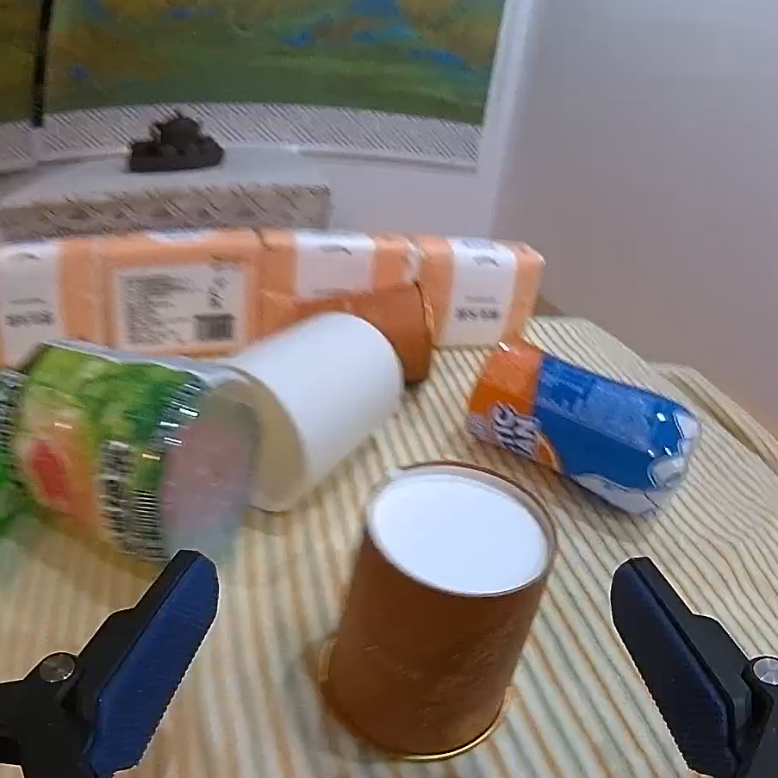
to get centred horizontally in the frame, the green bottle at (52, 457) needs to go right.
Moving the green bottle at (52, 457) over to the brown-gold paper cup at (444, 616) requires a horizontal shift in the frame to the right.
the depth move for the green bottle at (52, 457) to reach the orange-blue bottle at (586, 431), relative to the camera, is farther
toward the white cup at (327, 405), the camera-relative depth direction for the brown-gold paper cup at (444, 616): farther
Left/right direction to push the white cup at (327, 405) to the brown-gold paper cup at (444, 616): right.
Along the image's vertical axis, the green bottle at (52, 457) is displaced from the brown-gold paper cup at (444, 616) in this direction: up.
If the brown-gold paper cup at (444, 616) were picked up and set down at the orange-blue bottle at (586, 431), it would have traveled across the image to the right.
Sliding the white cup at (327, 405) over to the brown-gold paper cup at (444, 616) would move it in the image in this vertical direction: down.
